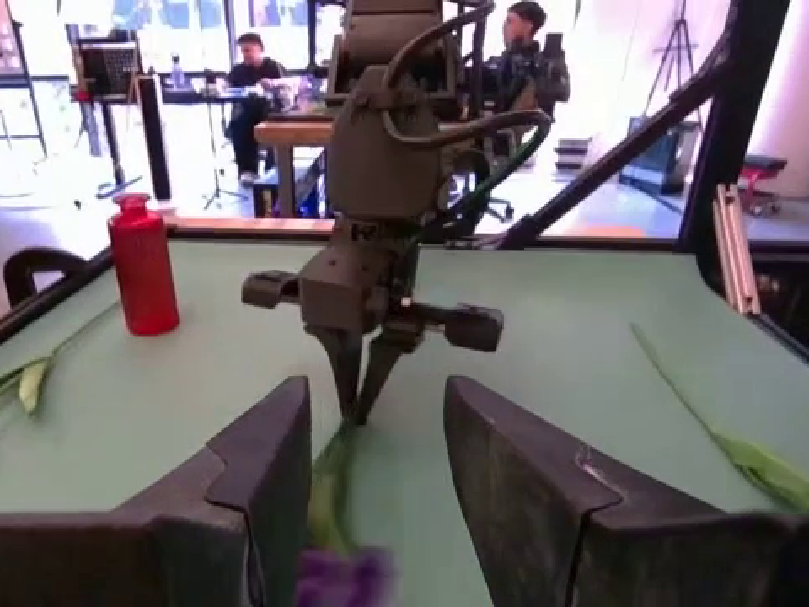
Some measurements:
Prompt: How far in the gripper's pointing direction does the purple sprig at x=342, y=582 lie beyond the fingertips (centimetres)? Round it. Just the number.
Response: 8

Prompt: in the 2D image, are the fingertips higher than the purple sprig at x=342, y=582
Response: yes

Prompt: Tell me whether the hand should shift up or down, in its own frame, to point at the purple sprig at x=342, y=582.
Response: down

